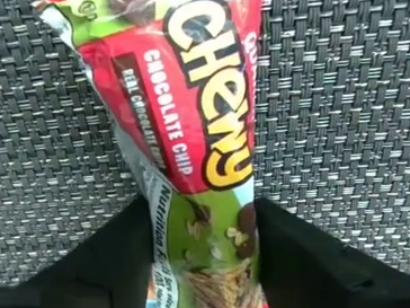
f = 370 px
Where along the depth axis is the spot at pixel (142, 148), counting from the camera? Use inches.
The spot at pixel (142, 148) sits about 3.0 inches away.
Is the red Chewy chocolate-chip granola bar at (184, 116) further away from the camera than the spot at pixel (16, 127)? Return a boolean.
False
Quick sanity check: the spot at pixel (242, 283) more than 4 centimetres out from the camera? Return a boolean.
True
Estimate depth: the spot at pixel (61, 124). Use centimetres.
About 11.7 centimetres from the camera.
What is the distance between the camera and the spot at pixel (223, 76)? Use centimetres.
That's 7.1 centimetres.
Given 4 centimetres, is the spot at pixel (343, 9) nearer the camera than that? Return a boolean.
False
